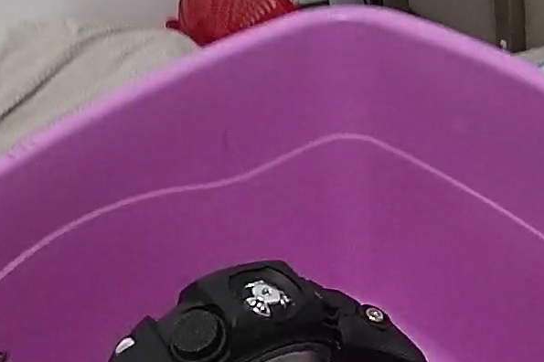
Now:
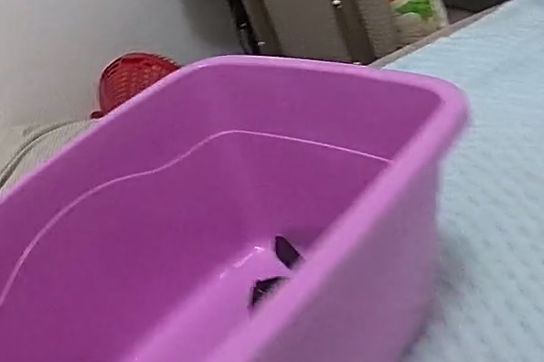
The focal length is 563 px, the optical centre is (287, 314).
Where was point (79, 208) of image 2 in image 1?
[70, 237]
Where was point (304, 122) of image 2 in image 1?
[501, 175]
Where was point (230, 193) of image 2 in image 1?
[333, 227]
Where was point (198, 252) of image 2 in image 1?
hidden
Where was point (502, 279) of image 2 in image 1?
out of view
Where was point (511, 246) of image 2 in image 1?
out of view
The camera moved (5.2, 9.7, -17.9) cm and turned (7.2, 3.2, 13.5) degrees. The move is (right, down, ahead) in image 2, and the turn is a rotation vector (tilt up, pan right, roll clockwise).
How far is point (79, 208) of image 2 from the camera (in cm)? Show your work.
In image 1: (70, 237)
Lens distortion: too large to triangulate
Depth: about 39.3 cm
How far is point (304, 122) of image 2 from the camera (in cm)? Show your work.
In image 1: (501, 175)
Lens distortion: too large to triangulate
Depth: about 41.1 cm
